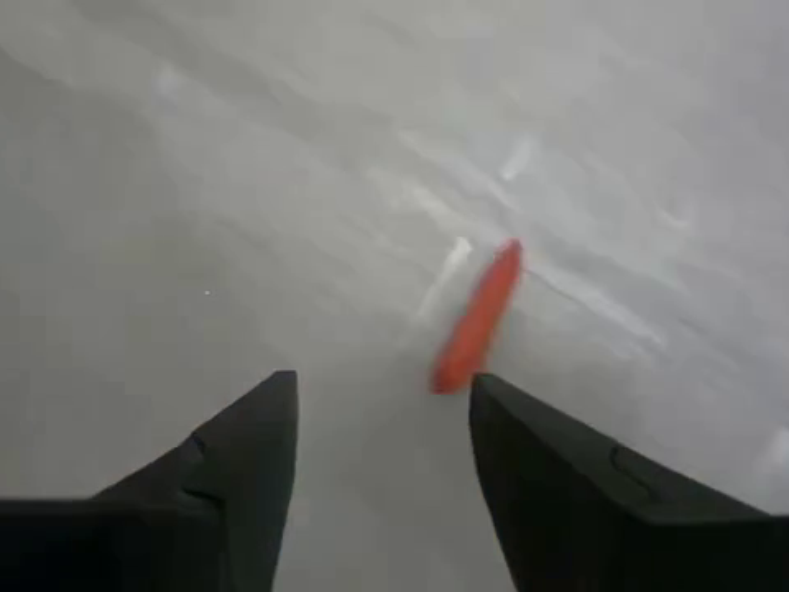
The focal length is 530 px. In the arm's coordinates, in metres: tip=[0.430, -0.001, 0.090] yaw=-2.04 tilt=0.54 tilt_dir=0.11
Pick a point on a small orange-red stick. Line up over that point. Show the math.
Small orange-red stick: pixel (479, 316)
Going straight down, the gripper lands at: (441, 370)
Offset right in the picture ≈ 0.014 m
Offset up in the picture ≈ 0.019 m
Picture right, in the arm's axes = (cos(yaw), sin(yaw)) = (cos(-2.04), sin(-2.04)) = (-0.452, -0.892)
Picture up, in the arm's axes = (-sin(yaw), cos(yaw)) = (0.892, -0.452)
Move = offset right · picture right + offset up · picture up = 0.014 · (-0.452, -0.892) + 0.019 · (0.892, -0.452) = (0.011, -0.021) m
Goal = tip + move = (0.430, -0.001) + (0.011, -0.021) = (0.441, -0.022) m
Length of the move = √(0.011² + (-0.021)²) = 0.024 m
Lined up to begin with (within 0.02 m)? 0.024 ≥ 0.02, so no
